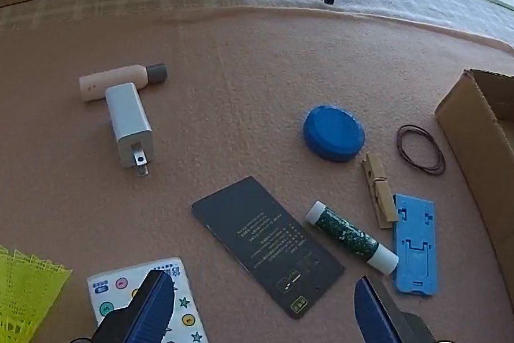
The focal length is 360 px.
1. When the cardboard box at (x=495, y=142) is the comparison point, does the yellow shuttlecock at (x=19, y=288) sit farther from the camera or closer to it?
Closer.
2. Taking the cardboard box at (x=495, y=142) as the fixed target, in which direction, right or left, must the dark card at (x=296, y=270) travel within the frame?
Right.
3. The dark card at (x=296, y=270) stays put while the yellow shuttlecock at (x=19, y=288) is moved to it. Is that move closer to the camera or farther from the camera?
Farther.
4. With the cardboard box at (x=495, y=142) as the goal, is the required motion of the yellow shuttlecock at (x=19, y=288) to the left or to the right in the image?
Right.
